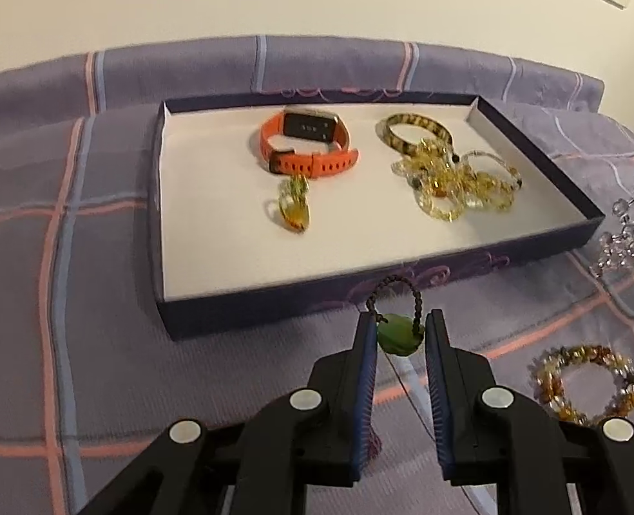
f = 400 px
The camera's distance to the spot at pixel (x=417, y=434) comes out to 16.0 centimeters.
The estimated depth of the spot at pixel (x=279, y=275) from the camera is 21.1 centimeters.
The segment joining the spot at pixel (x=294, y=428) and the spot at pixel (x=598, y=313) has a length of 23.2 centimeters.
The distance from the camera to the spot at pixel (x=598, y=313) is 21.2 centimeters.
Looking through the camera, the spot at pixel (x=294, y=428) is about 7.5 centimeters away.
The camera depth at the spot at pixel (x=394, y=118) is 32.7 centimeters.
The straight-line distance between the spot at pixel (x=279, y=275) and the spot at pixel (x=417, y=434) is 10.6 centimeters.
